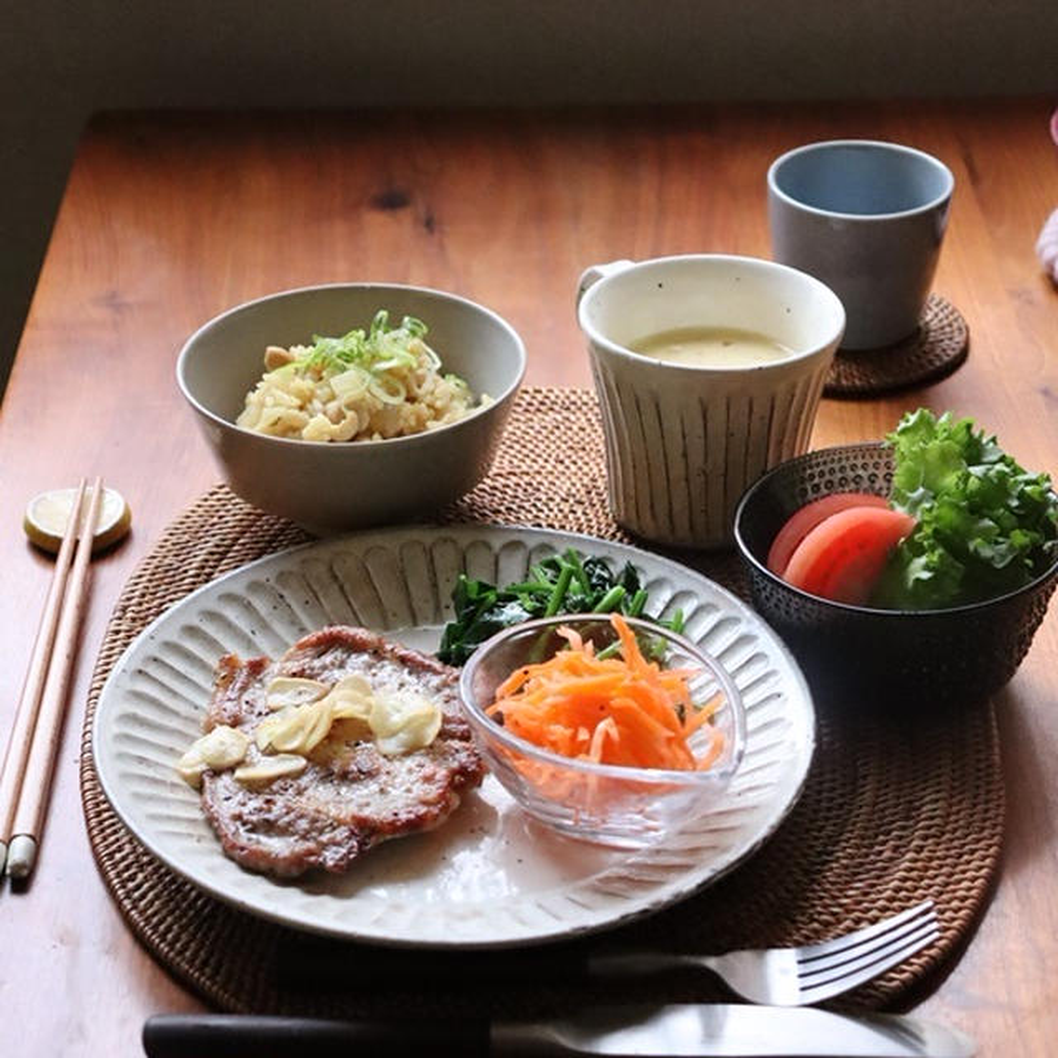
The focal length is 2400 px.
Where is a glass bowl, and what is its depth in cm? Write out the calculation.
Position in the image: (592, 782)
Edge pixels: (460, 686), (724, 786)
Apparent size = √((724 - 460)² + (786 - 686)²) = 282 px
Physical size ≈ 9.2 cm
Distance from the camera = focal length × physical size / apparent size = 2400 × 9.2 / 282 = 78.3 cm
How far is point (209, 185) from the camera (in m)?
1.269
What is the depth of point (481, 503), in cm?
99.5
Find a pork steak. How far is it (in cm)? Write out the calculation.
Position in the image: (338, 766)
Edge pixels: (212, 825), (457, 696)
Apparent size = √((457 - 212)² + (825 - 696)²) = 277 px
Physical size ≈ 9.2 cm
Distance from the camera = focal length × physical size / apparent size = 2400 × 9.2 / 277 = 79.7 cm
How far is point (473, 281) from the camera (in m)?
1.172
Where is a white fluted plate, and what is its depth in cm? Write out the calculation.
Position in the image: (485, 829)
Edge pixels: (98, 714), (802, 779)
Apparent size = √((802 - 98)² + (779 - 714)²) = 707 px
Physical size ≈ 23.9 cm
Distance from the camera = focal length × physical size / apparent size = 2400 × 23.9 / 707 = 81.1 cm
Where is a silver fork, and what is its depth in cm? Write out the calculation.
Position in the image: (794, 962)
Edge pixels: (592, 976), (939, 933)
Apparent size = √((939 - 592)² + (976 - 933)²) = 350 px
Physical size ≈ 10.9 cm
Distance from the camera = focal length × physical size / apparent size = 2400 × 10.9 / 350 = 74.7 cm
